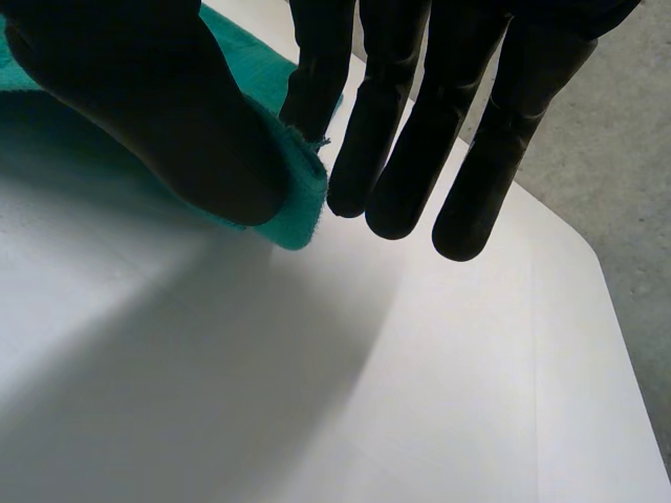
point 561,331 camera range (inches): 13.9
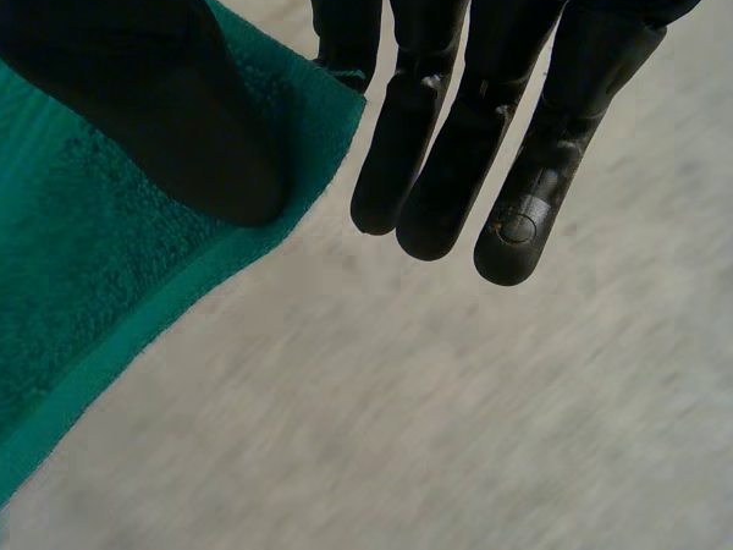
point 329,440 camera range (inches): 22.8
